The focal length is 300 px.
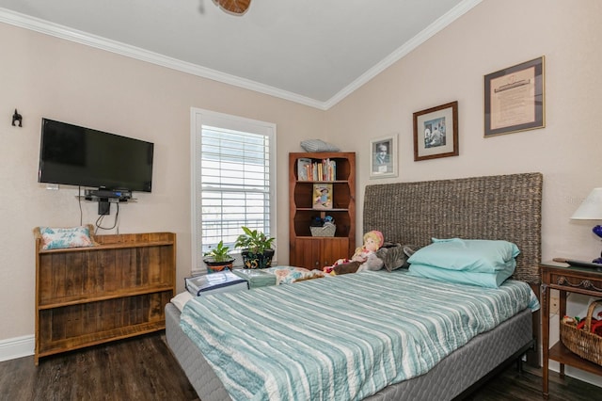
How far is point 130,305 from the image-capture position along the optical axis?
9.14ft

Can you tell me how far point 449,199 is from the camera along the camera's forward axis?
2.72 m

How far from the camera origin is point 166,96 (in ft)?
10.0

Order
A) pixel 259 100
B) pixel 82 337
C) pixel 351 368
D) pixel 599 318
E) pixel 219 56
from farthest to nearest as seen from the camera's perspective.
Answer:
pixel 259 100 > pixel 219 56 > pixel 82 337 > pixel 599 318 > pixel 351 368

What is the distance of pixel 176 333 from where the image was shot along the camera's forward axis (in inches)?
74.0

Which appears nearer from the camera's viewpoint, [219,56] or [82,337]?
[82,337]

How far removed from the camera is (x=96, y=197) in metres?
2.55

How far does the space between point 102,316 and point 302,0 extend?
3187mm

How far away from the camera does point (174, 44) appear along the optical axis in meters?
2.85

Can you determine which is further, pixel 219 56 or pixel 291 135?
pixel 291 135

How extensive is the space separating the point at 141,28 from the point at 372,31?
2.09 metres

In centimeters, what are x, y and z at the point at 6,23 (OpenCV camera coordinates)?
(-229, -138, 234)

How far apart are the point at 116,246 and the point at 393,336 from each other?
7.47ft

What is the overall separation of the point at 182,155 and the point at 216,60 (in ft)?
3.47

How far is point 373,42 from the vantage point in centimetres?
307

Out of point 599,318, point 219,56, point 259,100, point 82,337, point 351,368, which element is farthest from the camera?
point 259,100

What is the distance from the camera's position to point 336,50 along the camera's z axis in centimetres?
315

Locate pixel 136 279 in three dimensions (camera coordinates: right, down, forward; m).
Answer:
(-1.50, 0.72, 2.74)

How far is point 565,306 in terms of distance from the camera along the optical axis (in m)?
2.11

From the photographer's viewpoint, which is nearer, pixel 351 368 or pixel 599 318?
pixel 351 368

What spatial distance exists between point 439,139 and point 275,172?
1.90m

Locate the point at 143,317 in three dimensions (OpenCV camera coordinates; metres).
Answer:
(-1.49, 1.11, 2.84)

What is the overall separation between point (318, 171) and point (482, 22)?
215cm
